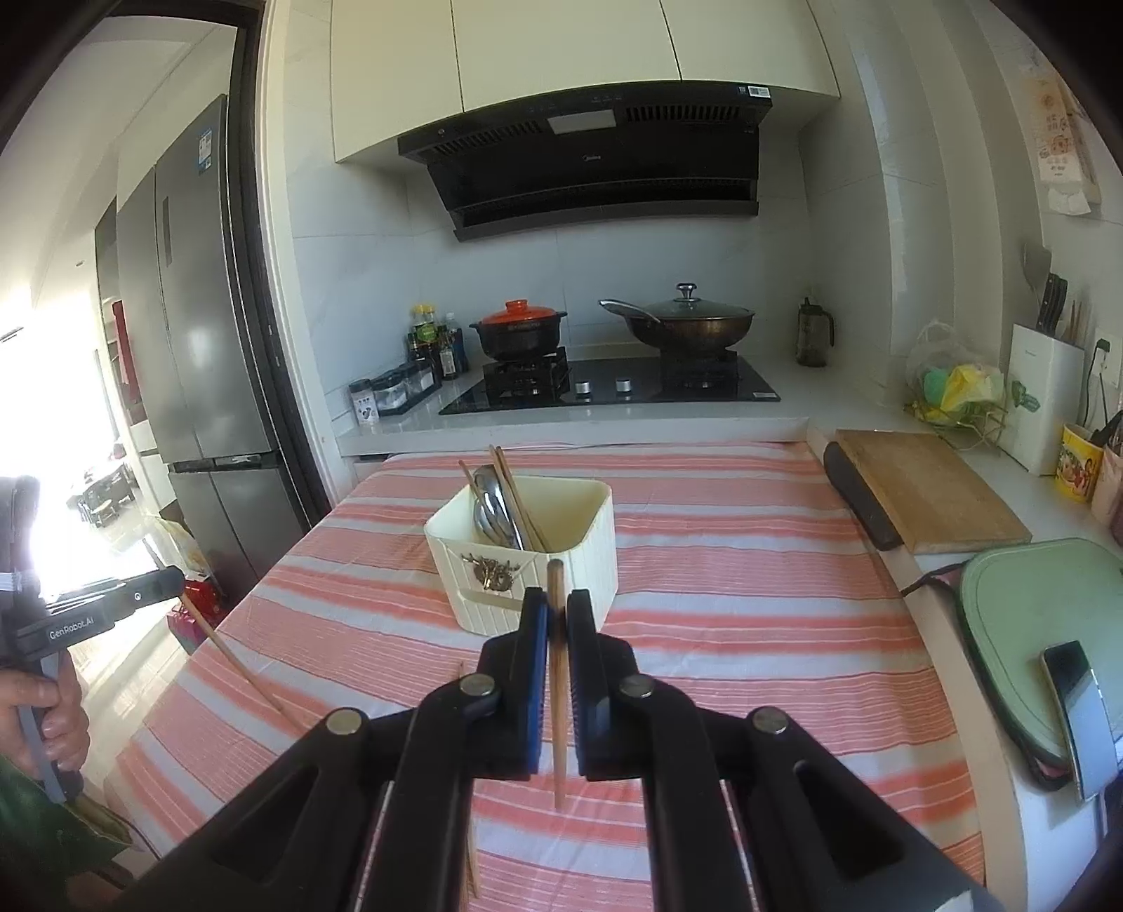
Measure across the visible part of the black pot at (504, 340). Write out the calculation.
Actual size ≈ 19.8 cm
Edges: (481, 342), (559, 333)
Apparent size = √((559 − 481)² + (342 − 333)²) = 79 px
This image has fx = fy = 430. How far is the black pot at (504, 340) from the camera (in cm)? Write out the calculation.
Depth = focal length × actual size / apparent size = 430 × 19.8 / 79 = 107.8 cm
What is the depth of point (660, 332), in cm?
87.8
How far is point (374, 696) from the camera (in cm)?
36.6
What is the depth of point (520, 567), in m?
0.359
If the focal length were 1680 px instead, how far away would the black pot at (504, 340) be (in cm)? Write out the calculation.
Depth = focal length × actual size / apparent size = 1680 × 19.8 / 79 = 421.1 cm
